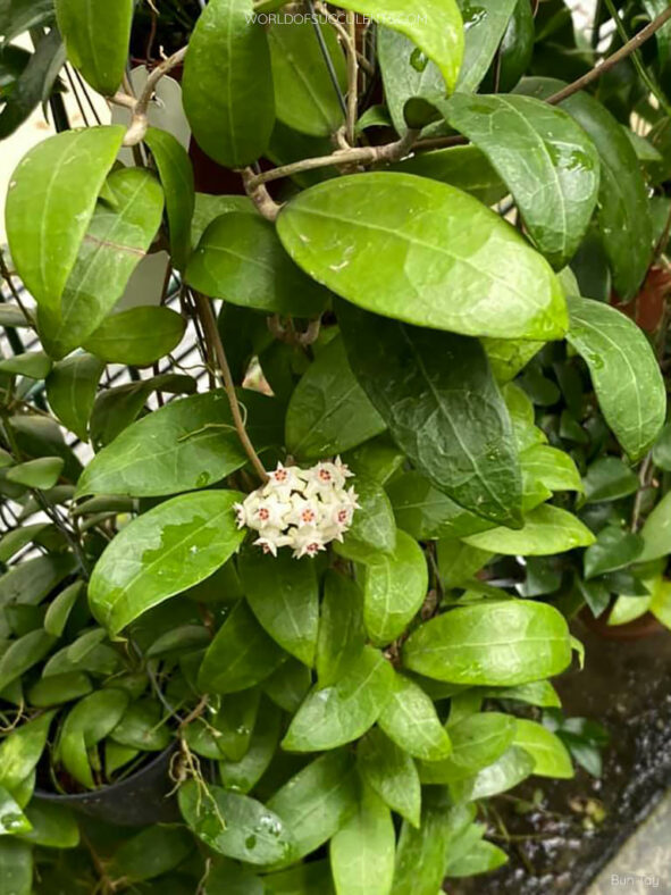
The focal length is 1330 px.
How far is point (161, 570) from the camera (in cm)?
56.1
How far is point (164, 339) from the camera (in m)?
0.602
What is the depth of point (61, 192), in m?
0.487
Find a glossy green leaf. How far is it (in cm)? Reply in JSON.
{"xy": [422, 256], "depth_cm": 48.5}
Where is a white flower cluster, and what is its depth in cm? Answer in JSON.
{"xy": [301, 508], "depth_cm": 57.4}
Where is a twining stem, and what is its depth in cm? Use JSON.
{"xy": [228, 381], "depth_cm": 58.3}
